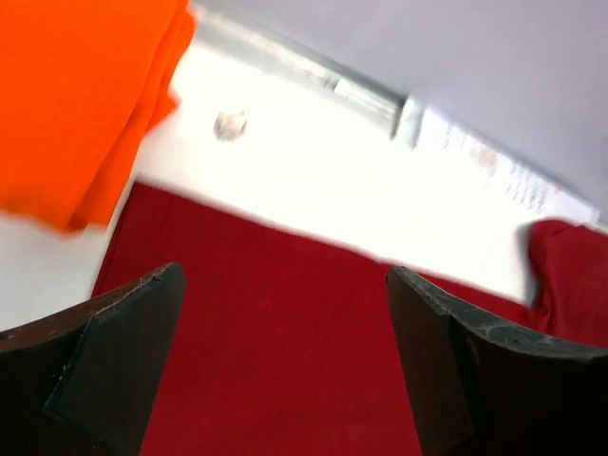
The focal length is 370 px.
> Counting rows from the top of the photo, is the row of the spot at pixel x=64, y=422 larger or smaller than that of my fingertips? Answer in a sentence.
The row number is larger for the spot at pixel x=64, y=422.
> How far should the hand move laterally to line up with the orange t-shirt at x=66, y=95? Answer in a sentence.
Relative to the jaws, the side-to-side position of the orange t-shirt at x=66, y=95 is 12.8 cm to the left.
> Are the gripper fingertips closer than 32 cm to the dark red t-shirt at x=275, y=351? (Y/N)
Y.
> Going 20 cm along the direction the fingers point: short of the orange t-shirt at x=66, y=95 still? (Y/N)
N.
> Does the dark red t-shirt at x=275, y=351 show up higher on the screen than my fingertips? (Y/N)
N.
